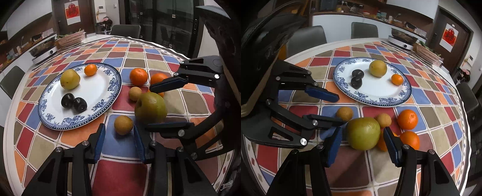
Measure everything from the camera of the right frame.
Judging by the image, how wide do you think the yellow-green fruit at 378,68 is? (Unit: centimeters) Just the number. 4.9
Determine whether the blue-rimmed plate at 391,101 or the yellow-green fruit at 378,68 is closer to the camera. blue-rimmed plate
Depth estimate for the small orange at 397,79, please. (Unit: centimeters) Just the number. 23.2
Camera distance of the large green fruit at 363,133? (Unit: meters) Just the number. 0.105
